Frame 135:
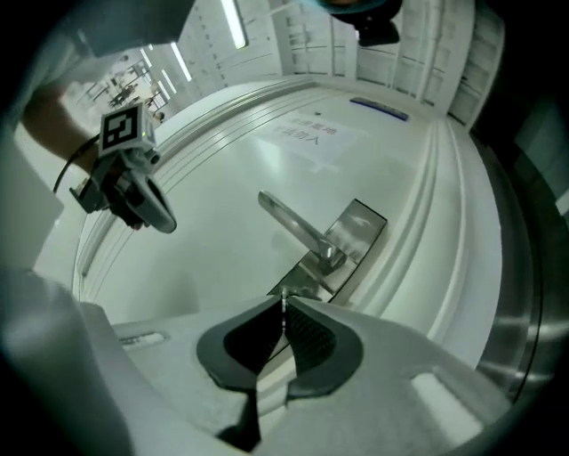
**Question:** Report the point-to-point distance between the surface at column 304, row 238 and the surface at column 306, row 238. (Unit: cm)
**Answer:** 0.2 cm

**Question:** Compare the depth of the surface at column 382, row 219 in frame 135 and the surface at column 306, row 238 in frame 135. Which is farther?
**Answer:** The surface at column 382, row 219 in frame 135

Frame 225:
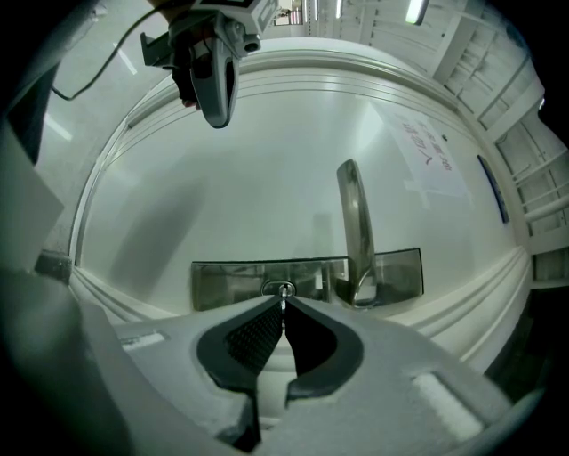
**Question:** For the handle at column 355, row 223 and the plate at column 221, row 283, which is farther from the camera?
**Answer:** The plate

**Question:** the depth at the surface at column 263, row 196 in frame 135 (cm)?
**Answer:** 17.0 cm

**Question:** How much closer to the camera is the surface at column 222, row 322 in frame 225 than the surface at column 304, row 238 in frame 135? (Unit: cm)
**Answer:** 8.2 cm

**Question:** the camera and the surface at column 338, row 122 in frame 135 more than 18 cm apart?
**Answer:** Yes

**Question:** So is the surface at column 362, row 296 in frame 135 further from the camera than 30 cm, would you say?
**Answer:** No

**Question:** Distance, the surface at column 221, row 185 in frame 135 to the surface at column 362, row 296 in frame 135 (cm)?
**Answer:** 35.7 cm

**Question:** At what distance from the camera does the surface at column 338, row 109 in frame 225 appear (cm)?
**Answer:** 23.5 cm

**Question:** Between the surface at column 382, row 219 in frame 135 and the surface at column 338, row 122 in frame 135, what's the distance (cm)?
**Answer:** 37.2 cm

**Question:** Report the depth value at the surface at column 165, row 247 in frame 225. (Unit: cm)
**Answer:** 17.6 cm

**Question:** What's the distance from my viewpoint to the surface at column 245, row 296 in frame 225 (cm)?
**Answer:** 14.2 cm

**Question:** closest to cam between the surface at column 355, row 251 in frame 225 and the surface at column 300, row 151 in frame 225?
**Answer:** The surface at column 355, row 251 in frame 225

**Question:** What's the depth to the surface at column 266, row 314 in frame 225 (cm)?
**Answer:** 8.1 cm

